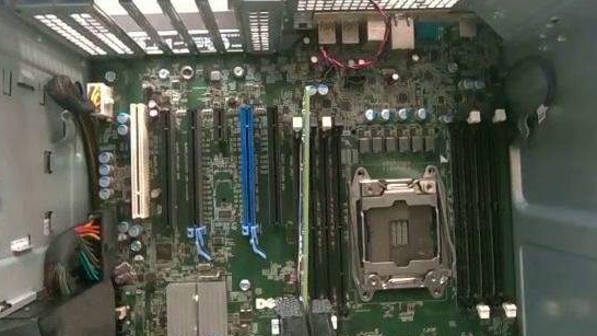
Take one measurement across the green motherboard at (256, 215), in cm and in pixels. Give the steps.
Real span ≈ 27.3 cm
Edge pixels: (124, 223), (473, 202)
Apparent span = √((473 - 124)² + (223 - 202)²) = 350 px
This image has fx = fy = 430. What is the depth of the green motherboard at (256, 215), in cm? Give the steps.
Distance from the camera = focal length · real span / apparent span = 430 · 27.3 / 350 = 33.5 cm
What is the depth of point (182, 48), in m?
0.320
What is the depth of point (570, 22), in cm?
25.6
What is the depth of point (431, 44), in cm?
34.7
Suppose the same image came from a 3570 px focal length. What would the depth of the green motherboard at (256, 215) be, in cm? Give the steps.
Distance from the camera = focal length · real span / apparent span = 3570 · 27.3 / 350 = 278.5 cm
